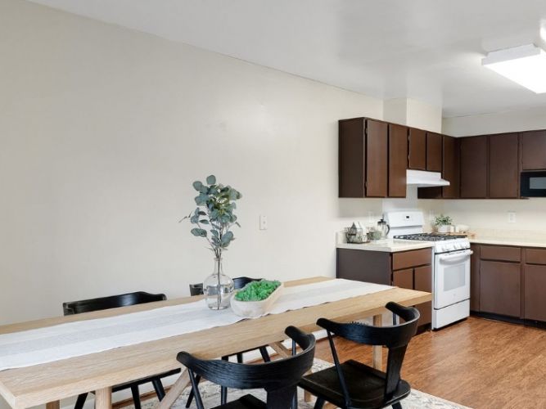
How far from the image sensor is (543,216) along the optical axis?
5.21 meters

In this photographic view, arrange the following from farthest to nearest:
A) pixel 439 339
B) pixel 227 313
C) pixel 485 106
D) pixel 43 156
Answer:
1. pixel 485 106
2. pixel 439 339
3. pixel 43 156
4. pixel 227 313

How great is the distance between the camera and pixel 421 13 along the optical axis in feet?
8.88

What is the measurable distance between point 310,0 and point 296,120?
5.12 feet

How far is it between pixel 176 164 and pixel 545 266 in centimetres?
338

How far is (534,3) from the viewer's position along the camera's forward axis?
251cm

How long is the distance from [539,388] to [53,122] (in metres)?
3.23

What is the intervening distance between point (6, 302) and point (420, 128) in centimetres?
388

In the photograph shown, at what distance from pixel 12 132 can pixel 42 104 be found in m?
0.21

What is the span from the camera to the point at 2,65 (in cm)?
260

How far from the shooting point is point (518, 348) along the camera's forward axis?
3969 mm

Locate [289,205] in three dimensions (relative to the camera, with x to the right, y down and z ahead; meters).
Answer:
(0.14, 0.01, 4.06)

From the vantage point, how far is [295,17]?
9.23 feet

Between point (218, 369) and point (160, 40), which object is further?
point (160, 40)

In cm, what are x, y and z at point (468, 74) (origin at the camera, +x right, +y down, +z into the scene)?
(151, -101, 389)

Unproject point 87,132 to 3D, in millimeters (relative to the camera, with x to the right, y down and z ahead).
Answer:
(-1009, -392, 2903)

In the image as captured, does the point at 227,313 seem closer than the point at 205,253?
Yes

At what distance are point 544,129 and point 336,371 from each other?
12.9 feet

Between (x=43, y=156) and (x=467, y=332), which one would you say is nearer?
(x=43, y=156)

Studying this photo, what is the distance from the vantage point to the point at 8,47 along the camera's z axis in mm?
2624

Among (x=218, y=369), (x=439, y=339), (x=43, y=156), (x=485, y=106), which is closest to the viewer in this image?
(x=218, y=369)

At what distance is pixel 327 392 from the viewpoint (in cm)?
202

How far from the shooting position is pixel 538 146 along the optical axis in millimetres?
4901
